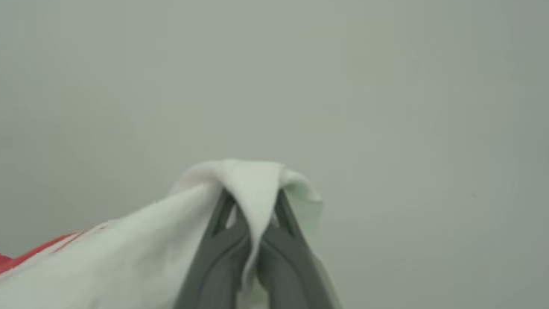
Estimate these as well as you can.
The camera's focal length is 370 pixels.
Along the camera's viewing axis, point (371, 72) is 43.6 centimeters out.
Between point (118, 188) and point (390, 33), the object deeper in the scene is point (118, 188).
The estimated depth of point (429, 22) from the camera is 41.6 centimeters.
